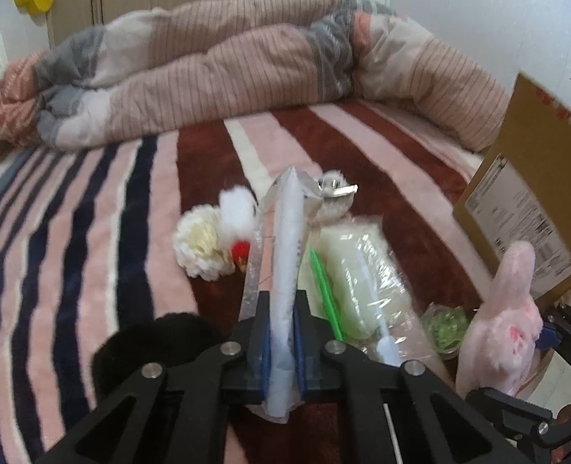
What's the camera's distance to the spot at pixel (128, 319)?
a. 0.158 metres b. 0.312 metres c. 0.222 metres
a. 0.158 metres
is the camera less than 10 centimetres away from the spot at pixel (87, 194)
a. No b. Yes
a. No
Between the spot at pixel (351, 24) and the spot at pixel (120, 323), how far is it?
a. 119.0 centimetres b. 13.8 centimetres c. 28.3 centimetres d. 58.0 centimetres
d. 58.0 centimetres
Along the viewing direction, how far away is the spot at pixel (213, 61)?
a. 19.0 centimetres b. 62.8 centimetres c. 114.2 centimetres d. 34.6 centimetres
d. 34.6 centimetres
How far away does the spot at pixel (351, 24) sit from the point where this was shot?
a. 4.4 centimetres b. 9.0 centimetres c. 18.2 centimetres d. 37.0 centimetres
d. 37.0 centimetres
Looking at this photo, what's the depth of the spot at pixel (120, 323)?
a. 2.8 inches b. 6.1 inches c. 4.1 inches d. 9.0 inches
b. 6.1 inches
